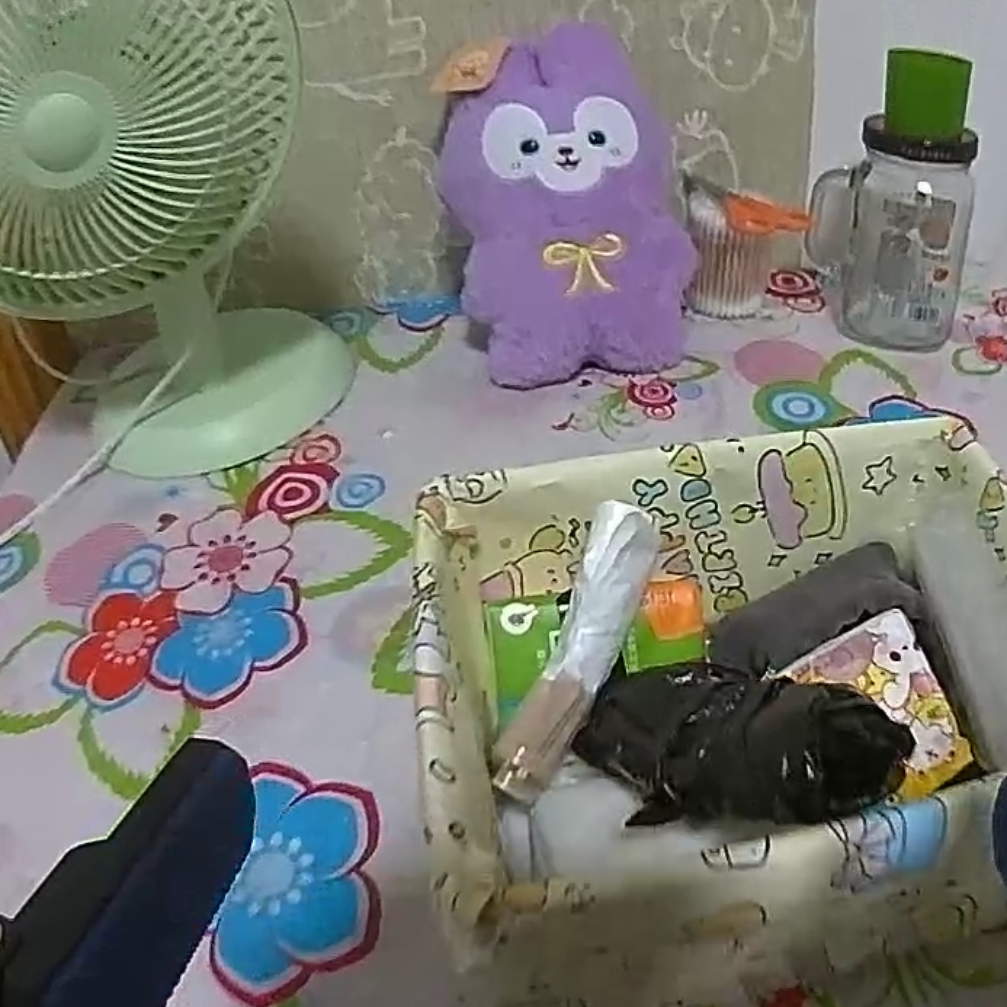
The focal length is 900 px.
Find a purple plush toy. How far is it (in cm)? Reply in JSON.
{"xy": [554, 169], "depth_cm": 47.9}
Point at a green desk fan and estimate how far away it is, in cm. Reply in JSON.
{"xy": [79, 96], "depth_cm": 29.1}
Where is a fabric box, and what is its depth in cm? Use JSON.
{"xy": [724, 923], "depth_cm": 18.1}
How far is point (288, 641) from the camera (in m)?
0.360
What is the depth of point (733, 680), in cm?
24.2
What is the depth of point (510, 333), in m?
0.499
